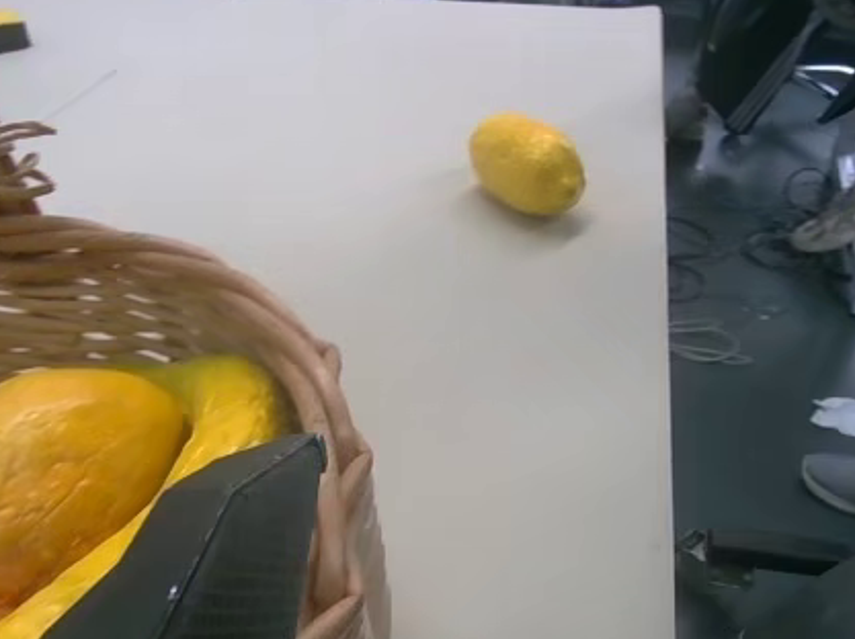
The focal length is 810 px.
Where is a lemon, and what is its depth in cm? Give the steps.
Position in the image: (525, 162)
Edge pixels: (473, 137), (581, 191)
Span in pixels = √((581 - 473)² + (191 - 137)²) = 121 px
True span ≈ 6.6 cm
Depth = focal length × true span / span in pixels = 810 × 6.6 / 121 = 44.2 cm
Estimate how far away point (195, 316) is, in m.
0.210
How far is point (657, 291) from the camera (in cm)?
38.0
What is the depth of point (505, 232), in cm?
41.6
